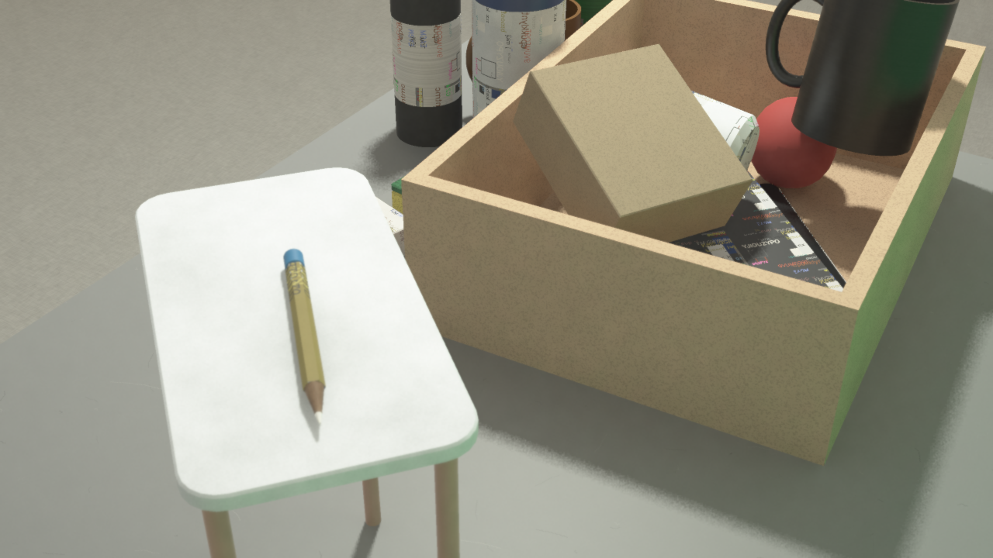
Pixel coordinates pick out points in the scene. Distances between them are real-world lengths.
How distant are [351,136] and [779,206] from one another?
384 mm

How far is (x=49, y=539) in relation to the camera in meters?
0.689

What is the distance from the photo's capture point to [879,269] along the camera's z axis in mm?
709

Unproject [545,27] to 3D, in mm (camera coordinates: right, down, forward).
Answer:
(39, -199, 951)

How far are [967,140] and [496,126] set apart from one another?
1800mm

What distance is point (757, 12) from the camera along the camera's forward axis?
1023mm

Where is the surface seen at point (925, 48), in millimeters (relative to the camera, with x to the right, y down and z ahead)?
(304, -164, 852)

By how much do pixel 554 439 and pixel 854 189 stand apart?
1.315ft

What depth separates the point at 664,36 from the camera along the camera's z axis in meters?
1.077

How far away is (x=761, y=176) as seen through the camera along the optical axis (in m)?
0.996

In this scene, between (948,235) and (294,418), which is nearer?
(294,418)

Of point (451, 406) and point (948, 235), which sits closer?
point (451, 406)

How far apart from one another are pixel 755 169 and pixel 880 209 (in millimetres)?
106

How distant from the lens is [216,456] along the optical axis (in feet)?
1.381

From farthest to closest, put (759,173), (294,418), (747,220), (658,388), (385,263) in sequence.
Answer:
(759,173), (747,220), (658,388), (385,263), (294,418)

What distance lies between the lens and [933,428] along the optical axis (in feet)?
2.522

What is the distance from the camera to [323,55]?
2707 millimetres

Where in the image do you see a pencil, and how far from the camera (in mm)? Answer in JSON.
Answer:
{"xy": [305, 330], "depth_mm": 467}
